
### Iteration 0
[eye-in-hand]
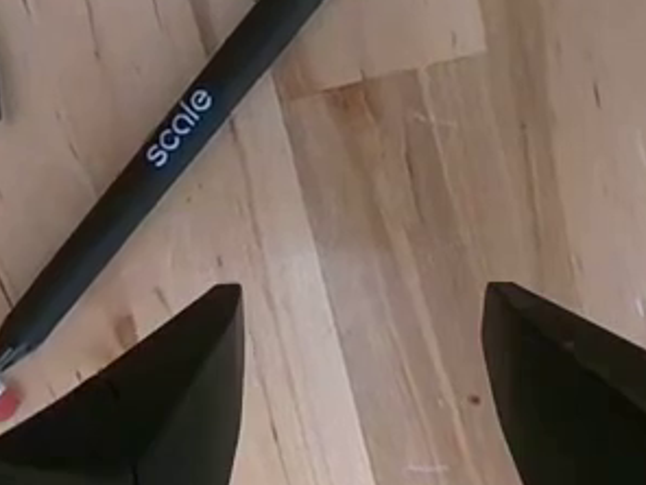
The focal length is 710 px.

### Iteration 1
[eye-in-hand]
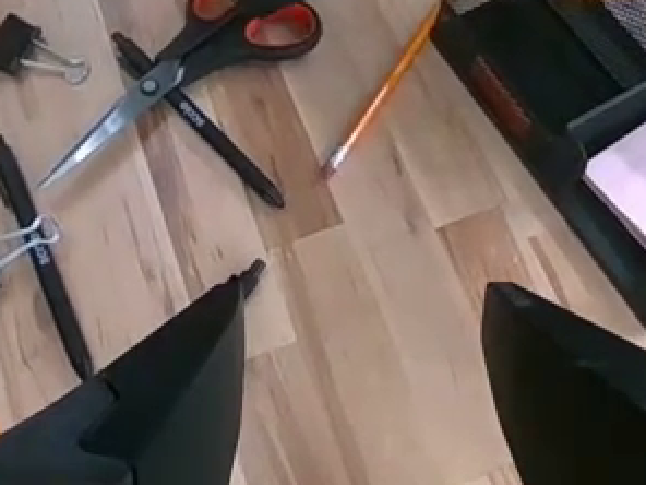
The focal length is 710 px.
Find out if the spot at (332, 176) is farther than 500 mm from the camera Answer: no
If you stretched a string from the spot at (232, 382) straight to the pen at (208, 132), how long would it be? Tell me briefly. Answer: About 296 mm apart.
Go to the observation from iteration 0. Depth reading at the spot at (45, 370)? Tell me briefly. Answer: Somewhere near 163 mm.
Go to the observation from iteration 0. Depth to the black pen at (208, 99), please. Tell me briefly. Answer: It's roughly 137 mm from the lens.
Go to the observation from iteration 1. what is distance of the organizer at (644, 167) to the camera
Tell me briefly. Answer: About 368 mm from the camera.
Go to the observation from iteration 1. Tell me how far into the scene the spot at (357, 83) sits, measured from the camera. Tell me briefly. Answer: The camera is 398 mm from the spot at (357, 83).
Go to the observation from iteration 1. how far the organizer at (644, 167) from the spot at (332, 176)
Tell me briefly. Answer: It comes to 162 mm.
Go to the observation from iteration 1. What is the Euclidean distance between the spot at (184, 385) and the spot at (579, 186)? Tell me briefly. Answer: About 330 mm, straight-line.
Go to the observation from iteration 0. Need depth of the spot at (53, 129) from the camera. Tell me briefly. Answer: About 146 mm from the camera.
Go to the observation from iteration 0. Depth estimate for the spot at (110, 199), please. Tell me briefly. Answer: Its depth is about 145 mm.
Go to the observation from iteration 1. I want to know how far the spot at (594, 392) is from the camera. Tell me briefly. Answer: Estimated at 75 mm.
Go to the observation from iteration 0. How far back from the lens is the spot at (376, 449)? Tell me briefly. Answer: 167 mm, roughly.
